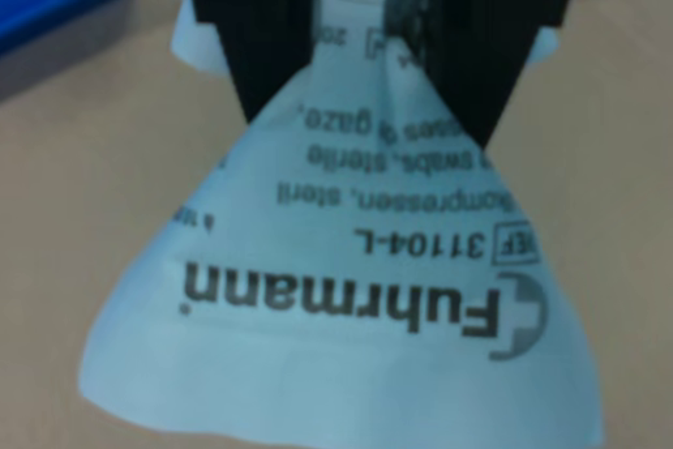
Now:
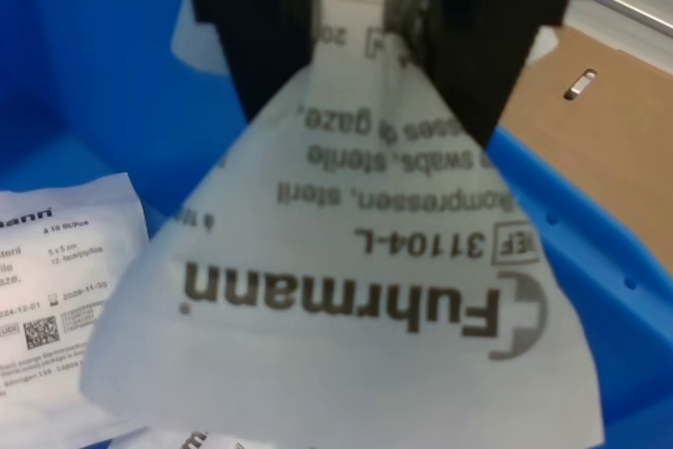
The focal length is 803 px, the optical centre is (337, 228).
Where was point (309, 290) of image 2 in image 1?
moved
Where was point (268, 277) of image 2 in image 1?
moved
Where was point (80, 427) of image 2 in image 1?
out of view
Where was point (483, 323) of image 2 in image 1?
moved
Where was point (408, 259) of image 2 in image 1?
moved
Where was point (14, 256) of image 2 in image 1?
out of view
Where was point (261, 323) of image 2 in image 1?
moved
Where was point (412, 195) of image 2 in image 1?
moved
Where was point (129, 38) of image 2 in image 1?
out of view
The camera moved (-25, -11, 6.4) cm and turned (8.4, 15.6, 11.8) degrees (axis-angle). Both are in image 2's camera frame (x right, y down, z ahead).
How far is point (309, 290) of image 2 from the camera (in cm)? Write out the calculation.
In image 1: it moved, so can't triangulate
Depth by eye ≈ 9.6 cm
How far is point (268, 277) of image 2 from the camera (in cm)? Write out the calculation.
In image 1: it moved, so can't triangulate
Depth by eye ≈ 9.5 cm
